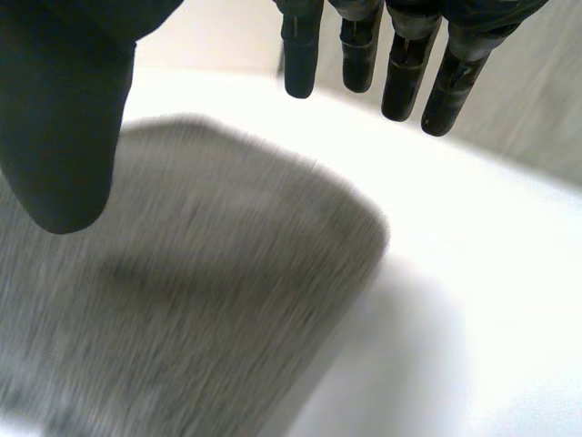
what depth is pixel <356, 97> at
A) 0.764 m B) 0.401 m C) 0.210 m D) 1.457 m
A
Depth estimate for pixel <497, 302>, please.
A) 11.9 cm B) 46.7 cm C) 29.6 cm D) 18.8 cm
C
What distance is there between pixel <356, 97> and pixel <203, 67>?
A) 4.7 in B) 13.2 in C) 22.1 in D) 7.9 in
B
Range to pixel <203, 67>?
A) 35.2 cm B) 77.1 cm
B
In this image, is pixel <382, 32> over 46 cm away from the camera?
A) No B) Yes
B
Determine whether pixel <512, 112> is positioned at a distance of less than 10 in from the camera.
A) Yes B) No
B
